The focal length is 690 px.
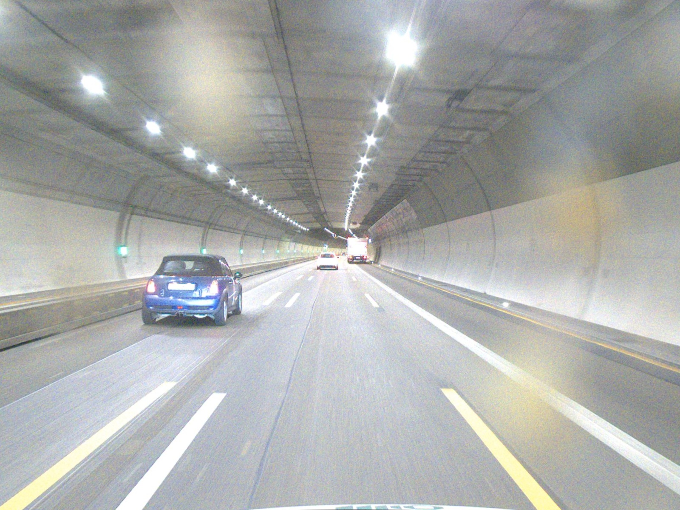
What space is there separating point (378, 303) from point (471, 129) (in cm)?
569

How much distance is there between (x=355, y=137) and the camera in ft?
76.9

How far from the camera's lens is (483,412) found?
6718 mm

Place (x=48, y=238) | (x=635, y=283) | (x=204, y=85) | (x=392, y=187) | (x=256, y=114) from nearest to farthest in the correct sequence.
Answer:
(x=635, y=283) < (x=204, y=85) < (x=256, y=114) < (x=48, y=238) < (x=392, y=187)

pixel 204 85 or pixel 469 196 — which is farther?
pixel 469 196

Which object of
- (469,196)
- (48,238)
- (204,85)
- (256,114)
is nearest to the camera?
(204,85)

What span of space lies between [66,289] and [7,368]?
16311 mm

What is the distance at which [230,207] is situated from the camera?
54.7 m

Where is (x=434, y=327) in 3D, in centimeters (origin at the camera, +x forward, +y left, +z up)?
(1420, -197, -143)

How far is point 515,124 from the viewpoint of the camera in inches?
712

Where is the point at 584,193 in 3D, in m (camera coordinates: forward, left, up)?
(16.06, -5.75, 1.39)

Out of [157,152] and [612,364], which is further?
[157,152]

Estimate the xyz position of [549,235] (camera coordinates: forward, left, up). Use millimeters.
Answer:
(19007, -5840, 511)

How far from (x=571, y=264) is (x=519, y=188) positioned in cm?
441

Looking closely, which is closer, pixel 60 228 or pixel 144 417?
pixel 144 417

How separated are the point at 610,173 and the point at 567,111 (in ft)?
5.32

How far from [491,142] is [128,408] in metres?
16.5

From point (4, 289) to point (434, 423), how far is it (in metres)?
17.7

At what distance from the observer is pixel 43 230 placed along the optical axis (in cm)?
2333

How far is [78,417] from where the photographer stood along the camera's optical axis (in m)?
6.39

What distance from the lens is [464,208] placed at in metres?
29.8

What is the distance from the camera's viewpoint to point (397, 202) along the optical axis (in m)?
49.8

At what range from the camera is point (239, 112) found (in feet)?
64.4
